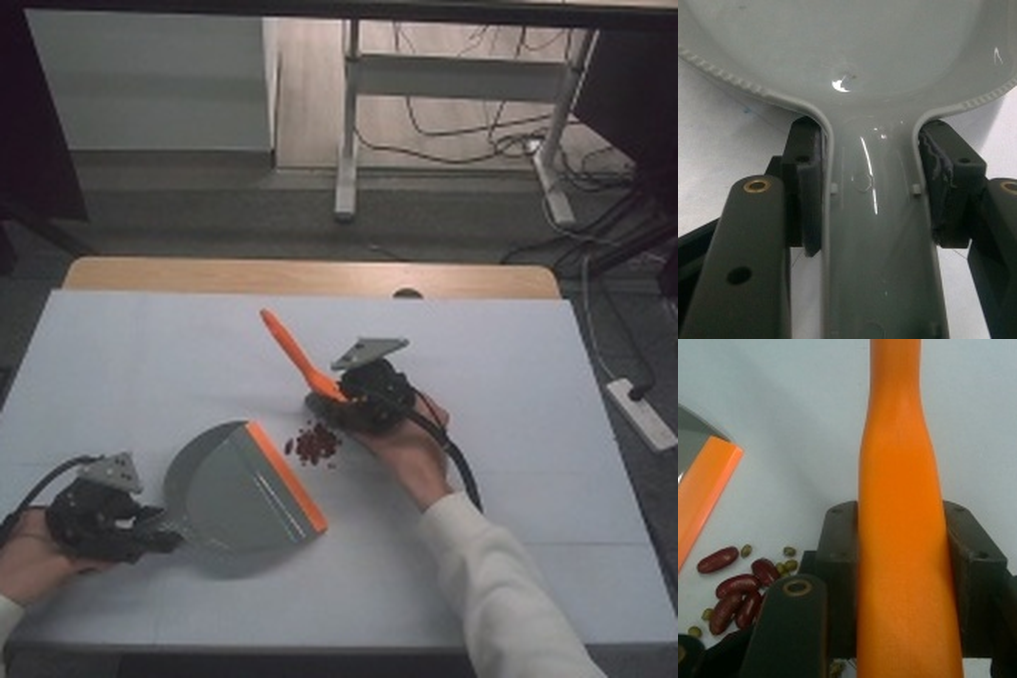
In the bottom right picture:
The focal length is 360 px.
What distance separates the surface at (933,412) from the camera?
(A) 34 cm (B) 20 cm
(B)
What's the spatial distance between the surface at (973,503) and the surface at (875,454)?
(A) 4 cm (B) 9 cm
(B)
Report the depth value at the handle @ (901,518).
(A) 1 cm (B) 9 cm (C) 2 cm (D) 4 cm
(B)
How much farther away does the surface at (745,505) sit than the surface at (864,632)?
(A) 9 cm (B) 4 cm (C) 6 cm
(A)
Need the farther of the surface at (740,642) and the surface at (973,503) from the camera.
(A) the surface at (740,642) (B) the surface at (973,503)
(B)
